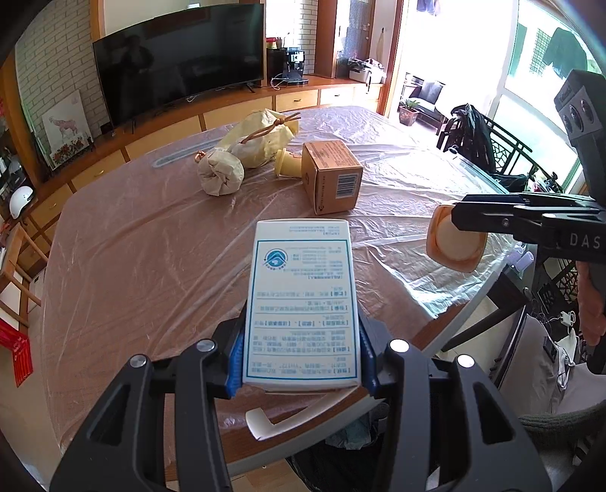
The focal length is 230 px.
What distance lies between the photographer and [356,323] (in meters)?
0.083

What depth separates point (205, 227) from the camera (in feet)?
0.728

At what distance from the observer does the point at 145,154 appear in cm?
32.5

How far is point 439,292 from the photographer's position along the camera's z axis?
7.26 inches

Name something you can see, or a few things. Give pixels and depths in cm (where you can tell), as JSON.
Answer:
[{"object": "yellow bag", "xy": [261, 139], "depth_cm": 23.2}, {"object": "small yellow cup", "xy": [286, 168], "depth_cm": 25.9}, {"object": "brown cardboard box", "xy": [331, 175], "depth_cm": 20.1}, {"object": "red stool", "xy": [16, 352]}, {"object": "crumpled paper ball", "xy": [219, 174], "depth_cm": 22.4}, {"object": "black chair", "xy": [500, 147]}]

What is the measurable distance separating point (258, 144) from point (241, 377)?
22.7 centimetres

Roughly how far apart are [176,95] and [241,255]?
5.605ft

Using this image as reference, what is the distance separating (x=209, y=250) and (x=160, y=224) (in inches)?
3.03

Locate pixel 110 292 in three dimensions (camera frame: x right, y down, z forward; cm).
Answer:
(-18.7, 4.5, 16.8)

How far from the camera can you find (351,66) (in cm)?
178.8

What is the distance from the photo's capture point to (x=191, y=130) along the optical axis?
1306 mm

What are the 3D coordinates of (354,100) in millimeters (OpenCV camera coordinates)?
(532, -1456, 1950)

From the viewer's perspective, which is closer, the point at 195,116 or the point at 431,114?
the point at 195,116

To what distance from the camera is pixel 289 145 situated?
32.6 cm

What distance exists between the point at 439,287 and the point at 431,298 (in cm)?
2.0

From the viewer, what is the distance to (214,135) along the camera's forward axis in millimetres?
355

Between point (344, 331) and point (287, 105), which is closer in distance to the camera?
point (344, 331)

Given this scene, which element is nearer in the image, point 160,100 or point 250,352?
point 250,352
